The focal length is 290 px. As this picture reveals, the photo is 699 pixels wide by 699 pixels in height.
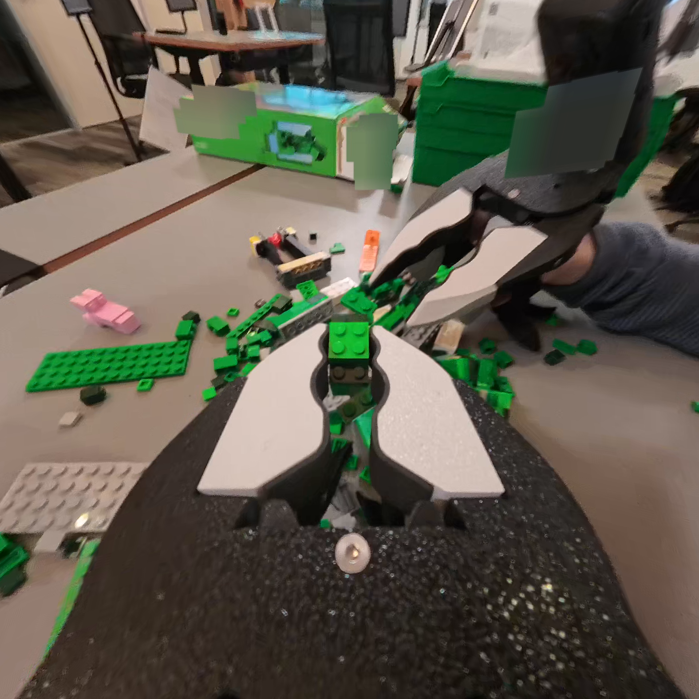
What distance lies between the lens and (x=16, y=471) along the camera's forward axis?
6.33 inches

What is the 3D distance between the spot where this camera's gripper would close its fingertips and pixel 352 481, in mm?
86

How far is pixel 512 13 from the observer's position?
37.5 cm

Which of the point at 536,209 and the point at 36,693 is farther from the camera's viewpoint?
the point at 536,209

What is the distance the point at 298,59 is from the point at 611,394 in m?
3.148

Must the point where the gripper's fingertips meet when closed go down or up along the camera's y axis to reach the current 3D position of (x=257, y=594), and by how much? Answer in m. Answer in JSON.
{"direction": "down", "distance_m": 0.047}

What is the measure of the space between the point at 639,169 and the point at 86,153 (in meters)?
3.630

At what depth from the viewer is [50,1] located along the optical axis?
8.072 ft

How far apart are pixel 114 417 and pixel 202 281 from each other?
0.468 feet

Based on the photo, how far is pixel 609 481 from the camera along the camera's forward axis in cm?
17.1

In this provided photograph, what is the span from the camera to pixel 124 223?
13.48 inches

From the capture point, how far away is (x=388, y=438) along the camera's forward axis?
7.5 cm

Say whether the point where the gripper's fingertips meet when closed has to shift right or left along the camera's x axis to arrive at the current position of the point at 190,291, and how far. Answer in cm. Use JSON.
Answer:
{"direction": "left", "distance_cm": 14.5}

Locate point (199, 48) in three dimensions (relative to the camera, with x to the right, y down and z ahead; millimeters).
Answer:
(-919, -1844, 1799)

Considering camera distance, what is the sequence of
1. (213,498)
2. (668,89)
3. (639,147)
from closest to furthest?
(213,498)
(639,147)
(668,89)

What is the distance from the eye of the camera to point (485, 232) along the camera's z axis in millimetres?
214

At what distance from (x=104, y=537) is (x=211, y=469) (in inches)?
0.80

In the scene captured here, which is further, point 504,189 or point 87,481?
point 504,189

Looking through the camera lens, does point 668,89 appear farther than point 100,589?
Yes

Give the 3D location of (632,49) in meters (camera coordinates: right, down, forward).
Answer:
(0.120, -0.127, 0.124)

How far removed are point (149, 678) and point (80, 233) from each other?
0.432 meters

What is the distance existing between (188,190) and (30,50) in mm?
3862

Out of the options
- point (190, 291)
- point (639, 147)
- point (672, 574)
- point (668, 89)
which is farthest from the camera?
point (668, 89)

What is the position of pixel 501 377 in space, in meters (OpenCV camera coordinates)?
(0.106, 0.019, 0.204)

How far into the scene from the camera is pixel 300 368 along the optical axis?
0.321 ft

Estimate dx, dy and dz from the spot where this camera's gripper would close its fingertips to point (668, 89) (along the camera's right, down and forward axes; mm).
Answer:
(332, -262, 162)

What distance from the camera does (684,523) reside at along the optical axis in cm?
15.8
